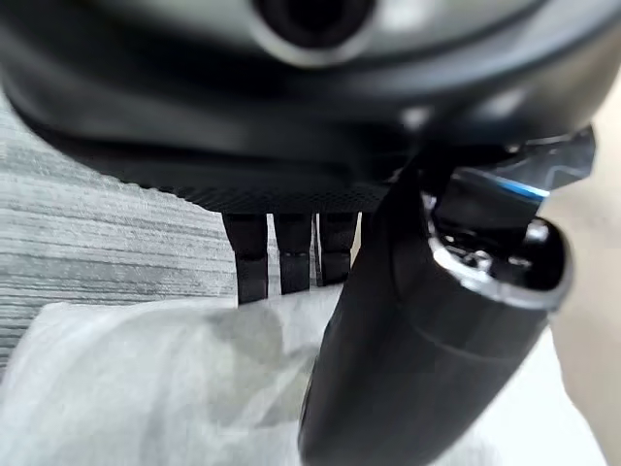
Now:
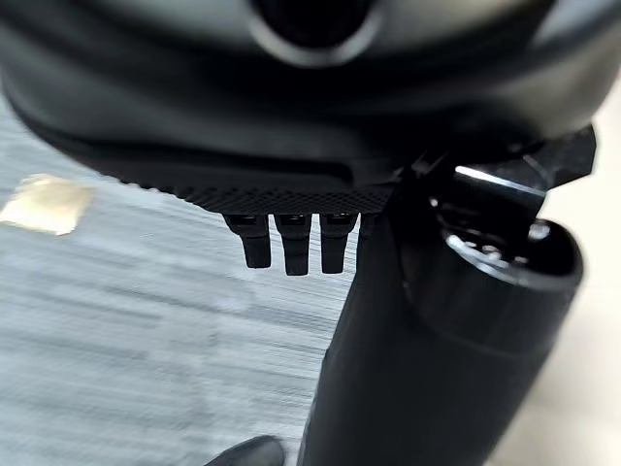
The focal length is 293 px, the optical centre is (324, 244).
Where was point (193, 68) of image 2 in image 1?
on the gripper
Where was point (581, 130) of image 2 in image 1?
on the gripper
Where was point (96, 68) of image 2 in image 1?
on the gripper
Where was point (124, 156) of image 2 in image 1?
on the gripper
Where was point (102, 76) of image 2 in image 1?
on the gripper
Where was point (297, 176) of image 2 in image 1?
on the gripper
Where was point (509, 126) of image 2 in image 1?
on the gripper
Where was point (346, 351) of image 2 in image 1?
on the gripper
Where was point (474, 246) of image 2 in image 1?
on the gripper
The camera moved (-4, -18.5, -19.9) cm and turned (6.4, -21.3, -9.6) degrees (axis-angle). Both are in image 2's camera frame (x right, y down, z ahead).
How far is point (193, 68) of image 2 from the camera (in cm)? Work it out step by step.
In image 1: it moves with the camera, so can't triangulate
Depth by eye ≈ 4.7 cm
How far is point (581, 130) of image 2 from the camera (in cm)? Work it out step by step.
In image 1: it moves with the camera, so can't triangulate
Depth by eye ≈ 5.9 cm
